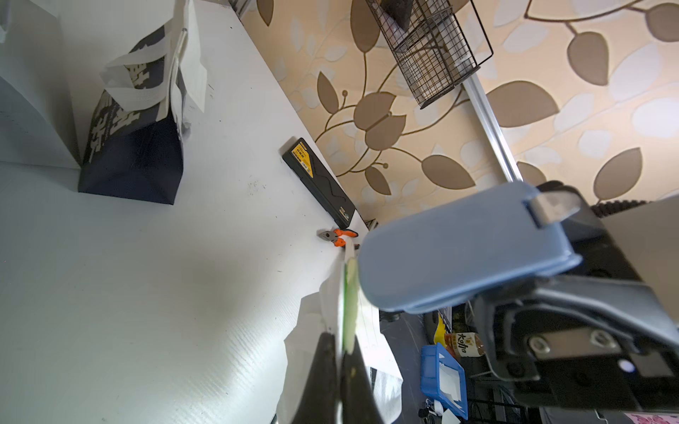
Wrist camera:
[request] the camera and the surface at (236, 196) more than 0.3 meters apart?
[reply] Yes.
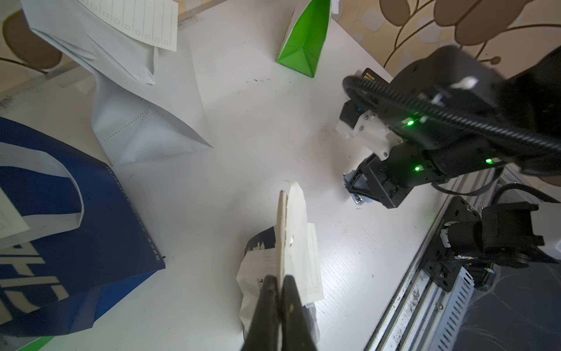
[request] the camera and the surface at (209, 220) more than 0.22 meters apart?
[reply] Yes.
